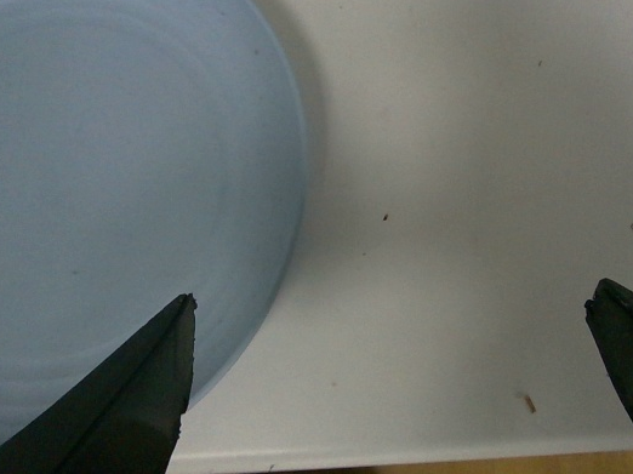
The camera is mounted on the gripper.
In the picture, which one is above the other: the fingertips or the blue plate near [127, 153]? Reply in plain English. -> The blue plate near [127, 153] appears above the fingertips in the picture.
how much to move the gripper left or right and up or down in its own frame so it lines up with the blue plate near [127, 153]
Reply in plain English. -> Shift 9.8 cm to the left and 2.2 cm down.
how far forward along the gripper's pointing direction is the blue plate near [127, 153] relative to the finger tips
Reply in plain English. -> The blue plate: 11.3 cm.
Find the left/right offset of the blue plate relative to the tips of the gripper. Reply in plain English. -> Approximately 9.8 cm to the left.
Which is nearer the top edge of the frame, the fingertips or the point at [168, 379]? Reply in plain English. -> The fingertips are nearer the top of the frame than the point at [168, 379].
